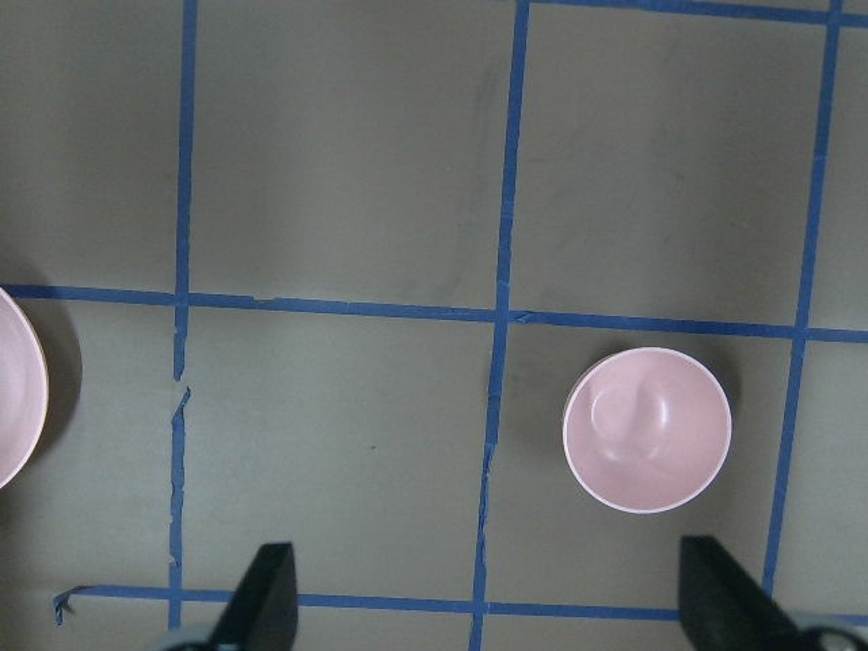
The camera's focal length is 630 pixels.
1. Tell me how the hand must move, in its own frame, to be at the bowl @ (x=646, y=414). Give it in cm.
right 15.0, down 4.5, forward 33.3
